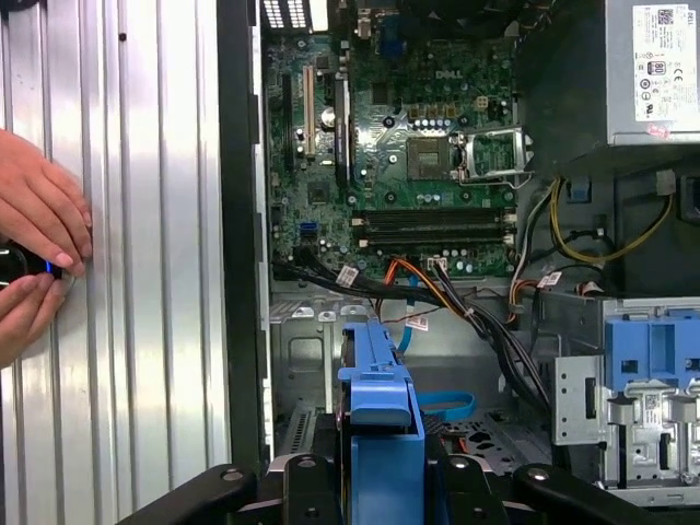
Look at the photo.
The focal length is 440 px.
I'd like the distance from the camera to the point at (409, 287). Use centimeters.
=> 39.1 cm
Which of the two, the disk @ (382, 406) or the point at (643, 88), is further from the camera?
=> the point at (643, 88)
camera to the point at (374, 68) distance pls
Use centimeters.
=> 43.1 cm
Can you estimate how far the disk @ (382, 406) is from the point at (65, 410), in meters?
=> 0.464 m
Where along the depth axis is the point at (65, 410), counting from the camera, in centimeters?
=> 45.3 cm
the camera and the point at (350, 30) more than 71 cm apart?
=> no
